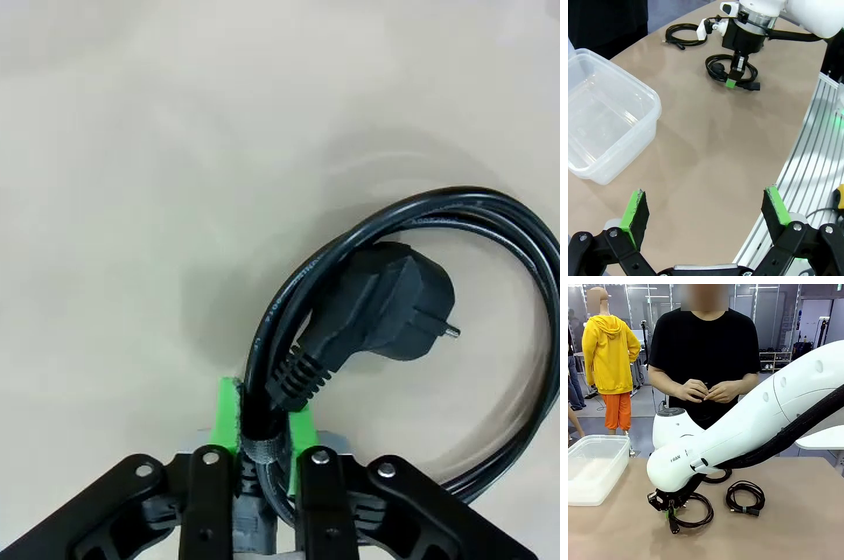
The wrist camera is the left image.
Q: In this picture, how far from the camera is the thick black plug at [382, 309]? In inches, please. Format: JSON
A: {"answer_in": 4.8}
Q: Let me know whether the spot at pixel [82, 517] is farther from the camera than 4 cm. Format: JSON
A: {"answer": true}
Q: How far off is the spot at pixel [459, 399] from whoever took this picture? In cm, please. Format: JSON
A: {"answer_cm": 17.4}
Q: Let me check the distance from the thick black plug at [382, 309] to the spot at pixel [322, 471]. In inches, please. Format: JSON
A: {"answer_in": 1.9}
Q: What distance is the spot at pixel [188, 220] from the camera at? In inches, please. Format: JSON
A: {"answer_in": 6.0}
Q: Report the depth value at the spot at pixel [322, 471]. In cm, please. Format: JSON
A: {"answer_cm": 9.6}
